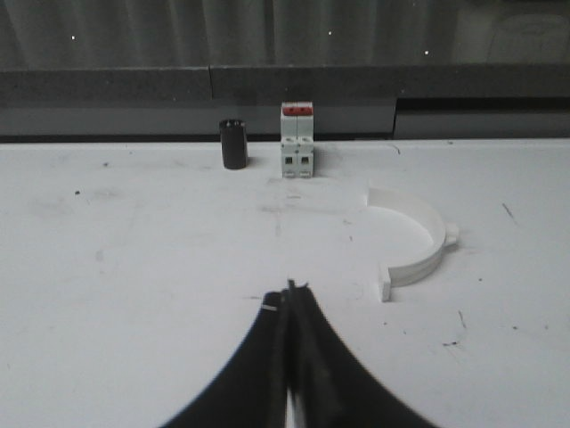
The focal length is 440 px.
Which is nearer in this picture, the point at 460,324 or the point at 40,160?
the point at 460,324

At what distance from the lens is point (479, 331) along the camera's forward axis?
30.8cm

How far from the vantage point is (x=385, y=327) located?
0.31 metres

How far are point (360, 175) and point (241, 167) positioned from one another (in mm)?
137

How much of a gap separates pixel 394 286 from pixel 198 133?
34.1cm

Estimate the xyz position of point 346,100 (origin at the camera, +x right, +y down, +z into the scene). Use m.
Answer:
(0.079, -0.126, 0.535)

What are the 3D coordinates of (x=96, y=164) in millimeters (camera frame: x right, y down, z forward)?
(-223, -47, 530)

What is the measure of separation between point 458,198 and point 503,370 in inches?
8.17

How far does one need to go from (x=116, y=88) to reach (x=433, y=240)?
15.80 inches

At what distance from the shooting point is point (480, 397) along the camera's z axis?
0.874ft

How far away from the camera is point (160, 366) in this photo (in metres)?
0.29

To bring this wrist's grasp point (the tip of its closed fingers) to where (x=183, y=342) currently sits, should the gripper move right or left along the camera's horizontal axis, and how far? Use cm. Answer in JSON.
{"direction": "left", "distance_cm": 7.2}

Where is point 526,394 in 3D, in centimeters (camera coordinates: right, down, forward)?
(14.8, 11.5, 26.7)

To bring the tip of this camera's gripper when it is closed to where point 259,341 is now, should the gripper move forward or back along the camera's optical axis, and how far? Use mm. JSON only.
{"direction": "back", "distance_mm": 31}

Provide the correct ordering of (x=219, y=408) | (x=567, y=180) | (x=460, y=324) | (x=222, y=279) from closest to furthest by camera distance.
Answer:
(x=219, y=408) < (x=460, y=324) < (x=222, y=279) < (x=567, y=180)

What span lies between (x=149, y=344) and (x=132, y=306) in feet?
0.14

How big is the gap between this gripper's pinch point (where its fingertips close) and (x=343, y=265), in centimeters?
25.9

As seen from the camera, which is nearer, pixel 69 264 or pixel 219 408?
pixel 219 408

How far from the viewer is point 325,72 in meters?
0.51

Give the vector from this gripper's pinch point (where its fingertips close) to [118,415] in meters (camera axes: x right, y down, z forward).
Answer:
(-0.099, 0.093, 0.145)

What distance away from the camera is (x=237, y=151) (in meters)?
0.50

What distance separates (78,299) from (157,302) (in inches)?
2.45

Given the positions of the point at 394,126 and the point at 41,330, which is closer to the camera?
the point at 41,330

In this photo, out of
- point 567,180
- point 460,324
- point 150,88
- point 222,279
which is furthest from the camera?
point 150,88

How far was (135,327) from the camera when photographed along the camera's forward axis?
0.32 metres

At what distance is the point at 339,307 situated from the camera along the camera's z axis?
0.33 meters

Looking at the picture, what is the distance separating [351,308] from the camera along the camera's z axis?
0.33 meters
